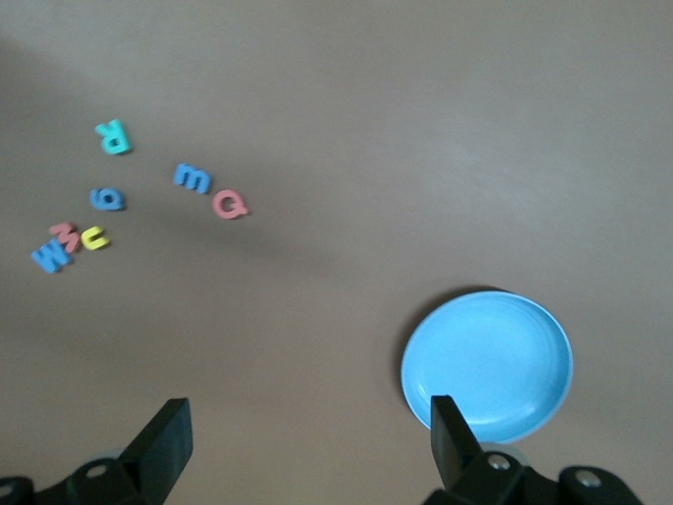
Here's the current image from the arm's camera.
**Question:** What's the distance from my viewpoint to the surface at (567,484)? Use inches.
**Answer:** The camera is separated from the surface at (567,484) by 3.7 inches.

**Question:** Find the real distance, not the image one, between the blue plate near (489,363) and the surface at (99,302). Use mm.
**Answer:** From the blue plate near (489,363) to the surface at (99,302) it is 481 millimeters.

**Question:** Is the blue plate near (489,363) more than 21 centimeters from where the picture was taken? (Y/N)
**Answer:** Y

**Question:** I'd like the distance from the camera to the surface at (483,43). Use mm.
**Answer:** The surface at (483,43) has a depth from the camera of 419 millimeters.

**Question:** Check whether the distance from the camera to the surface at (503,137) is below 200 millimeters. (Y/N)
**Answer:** N

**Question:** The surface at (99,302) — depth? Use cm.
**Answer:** Seen from the camera, the surface at (99,302) lies at a depth of 49.5 centimeters.

